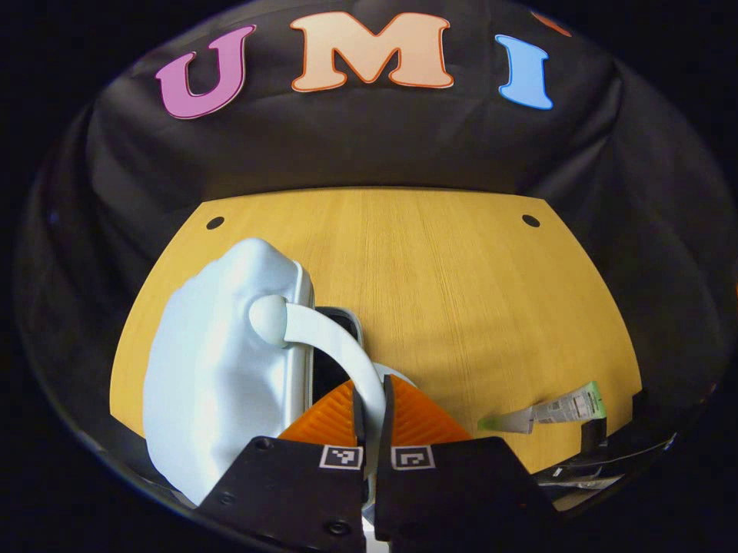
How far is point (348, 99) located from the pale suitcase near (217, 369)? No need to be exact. It comes to 56 centimetres.
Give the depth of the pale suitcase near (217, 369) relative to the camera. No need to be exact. It's about 12 centimetres away.
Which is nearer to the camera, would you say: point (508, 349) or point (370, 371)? Point (370, 371) is closer.
